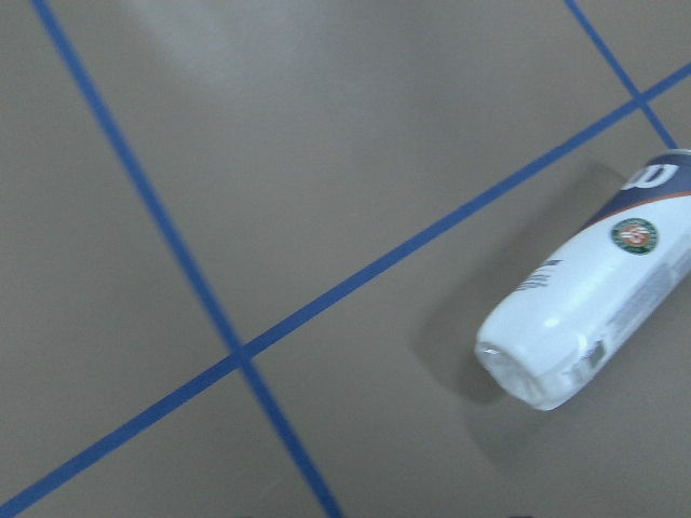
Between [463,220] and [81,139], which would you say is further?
[463,220]

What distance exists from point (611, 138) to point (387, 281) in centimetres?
24.2

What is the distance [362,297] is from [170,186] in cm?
15.7

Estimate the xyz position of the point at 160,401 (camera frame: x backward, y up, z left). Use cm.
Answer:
(-32.5, -9.1, 12.0)

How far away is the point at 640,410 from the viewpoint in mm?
391

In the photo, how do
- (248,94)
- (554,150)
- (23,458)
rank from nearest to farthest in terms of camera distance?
(23,458), (248,94), (554,150)

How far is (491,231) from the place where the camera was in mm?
395

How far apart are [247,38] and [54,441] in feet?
1.018

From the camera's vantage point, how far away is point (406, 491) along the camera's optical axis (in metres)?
0.345

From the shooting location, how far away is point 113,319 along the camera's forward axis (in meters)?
0.328

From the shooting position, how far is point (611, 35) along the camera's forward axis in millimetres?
454

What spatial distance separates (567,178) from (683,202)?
9.0cm

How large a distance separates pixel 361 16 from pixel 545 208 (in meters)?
0.216

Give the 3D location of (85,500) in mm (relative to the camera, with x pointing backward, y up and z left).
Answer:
(-306, -147, 159)

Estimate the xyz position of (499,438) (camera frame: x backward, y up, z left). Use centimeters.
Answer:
(-36.5, -13.0, -11.2)

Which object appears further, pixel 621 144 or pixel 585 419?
pixel 621 144

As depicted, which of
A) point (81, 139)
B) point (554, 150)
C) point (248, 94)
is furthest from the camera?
point (554, 150)

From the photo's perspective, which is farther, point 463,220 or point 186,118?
point 463,220

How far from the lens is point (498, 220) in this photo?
0.397m

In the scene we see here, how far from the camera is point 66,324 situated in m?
0.322

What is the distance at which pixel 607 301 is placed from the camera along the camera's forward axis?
1.083 ft

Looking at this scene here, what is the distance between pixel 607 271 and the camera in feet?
1.105

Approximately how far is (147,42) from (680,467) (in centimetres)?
52.0
